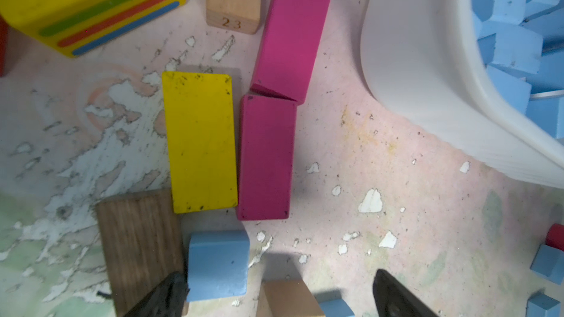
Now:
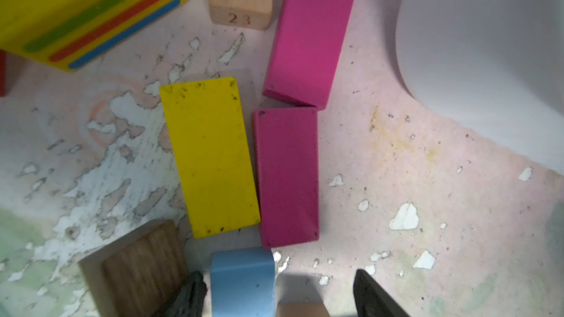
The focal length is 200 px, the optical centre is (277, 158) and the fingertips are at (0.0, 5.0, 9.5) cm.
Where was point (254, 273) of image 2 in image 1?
[230, 250]
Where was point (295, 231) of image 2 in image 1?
[268, 209]
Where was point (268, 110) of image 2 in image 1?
[256, 97]
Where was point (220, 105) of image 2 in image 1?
[215, 97]
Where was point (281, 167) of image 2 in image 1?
[264, 151]
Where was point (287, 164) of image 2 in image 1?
[270, 149]
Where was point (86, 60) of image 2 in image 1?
[89, 48]
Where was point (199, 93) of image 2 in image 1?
[197, 83]
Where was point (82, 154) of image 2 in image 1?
[79, 136]
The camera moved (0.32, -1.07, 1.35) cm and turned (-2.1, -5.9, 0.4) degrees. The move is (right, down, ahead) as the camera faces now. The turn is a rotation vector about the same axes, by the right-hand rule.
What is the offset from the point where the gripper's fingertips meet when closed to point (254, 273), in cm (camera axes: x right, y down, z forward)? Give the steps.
Same point in image 1: (230, 250)
Lens distortion: small
With the camera's turn undone = (230, 250) rotated by (2.1, 5.9, -0.4) degrees = (252, 240)
Parallax in y = 240 - 273 = -33 px
Pixels from centre = 240 - 158 = 82 px
Depth = (focal length · move down - pixels from centre · move ahead) / parallax = (200 · (-1.07) - 82 · 1.35) / (-33) = (-214 - 110.7) / (-33) = -324.7 / (-33) = 9.8 cm
Right of the camera ≈ -1.1 cm
Down from the camera ≈ 5.2 cm
From the fingertips = (right, down, depth) - fingertips = (-1.1, 5.2, 9.8) - (0.0, 5.0, 9.5) = (-1.1, 0.2, 0.3) cm
If I closed now, would that point be between the fingertips? yes
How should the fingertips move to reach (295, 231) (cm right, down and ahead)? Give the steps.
Same point in image 1: (268, 209)
Lens distortion: small
With the camera's turn undone = (268, 209) rotated by (2.1, 5.9, -0.4) degrees = (289, 201)
Parallax in y = 201 - 231 = -30 px
Pixels from centre = 201 - 158 = 43 px
Depth = (focal length · move down - pixels from centre · move ahead) / parallax = (200 · (-1.07) - 43 · 1.35) / (-30) = (-214 - 58.05) / (-30) = -272.05 / (-30) = 9.1 cm
Right of the camera ≈ 0.8 cm
Down from the camera ≈ 3.1 cm
From the fingertips = (right, down, depth) - fingertips = (0.8, 3.1, 9.1) - (0.0, 5.0, 9.5) = (0.8, -1.9, -0.4) cm
If I closed now, would that point be between the fingertips? no
